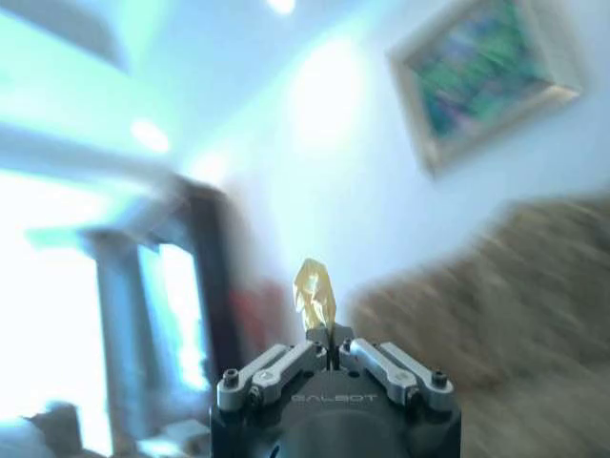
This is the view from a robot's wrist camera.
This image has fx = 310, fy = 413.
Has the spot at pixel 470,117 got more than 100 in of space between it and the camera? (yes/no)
No
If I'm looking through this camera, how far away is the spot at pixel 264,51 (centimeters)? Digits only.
233.5
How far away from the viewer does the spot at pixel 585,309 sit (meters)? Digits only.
1.245
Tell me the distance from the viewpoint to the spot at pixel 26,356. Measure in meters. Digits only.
2.828
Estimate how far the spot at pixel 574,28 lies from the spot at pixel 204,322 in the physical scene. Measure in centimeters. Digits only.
268.5
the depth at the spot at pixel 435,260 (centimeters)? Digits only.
189.5
